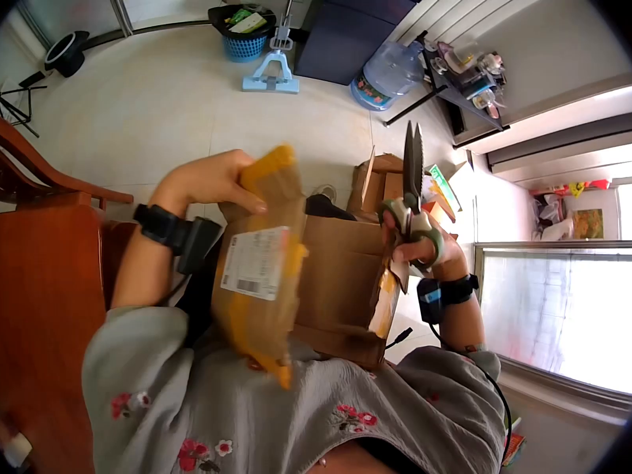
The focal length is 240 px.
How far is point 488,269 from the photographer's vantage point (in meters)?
1.29

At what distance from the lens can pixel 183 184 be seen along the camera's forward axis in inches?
8.83

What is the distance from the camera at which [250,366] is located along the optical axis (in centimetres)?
22.0

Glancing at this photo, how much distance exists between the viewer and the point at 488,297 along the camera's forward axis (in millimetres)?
1264

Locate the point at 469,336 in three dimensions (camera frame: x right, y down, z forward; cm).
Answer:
(22.2, 14.0, 27.5)

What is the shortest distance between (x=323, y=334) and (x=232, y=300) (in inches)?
5.54

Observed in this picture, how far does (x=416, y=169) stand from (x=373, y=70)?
1050 mm

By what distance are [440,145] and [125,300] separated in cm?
167.1

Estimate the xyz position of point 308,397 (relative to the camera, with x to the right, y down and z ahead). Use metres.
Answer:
(-0.005, 0.150, 0.193)

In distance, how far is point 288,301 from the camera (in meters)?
0.21

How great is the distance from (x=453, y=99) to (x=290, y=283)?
1133 mm

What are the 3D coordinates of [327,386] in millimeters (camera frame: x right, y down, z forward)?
(14, 161, 227)

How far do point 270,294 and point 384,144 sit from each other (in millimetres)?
1184

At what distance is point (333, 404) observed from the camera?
199mm

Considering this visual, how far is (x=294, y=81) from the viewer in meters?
1.01

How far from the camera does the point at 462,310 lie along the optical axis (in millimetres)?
284

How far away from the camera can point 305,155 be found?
112.1 cm

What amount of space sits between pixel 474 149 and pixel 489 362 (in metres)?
1.74
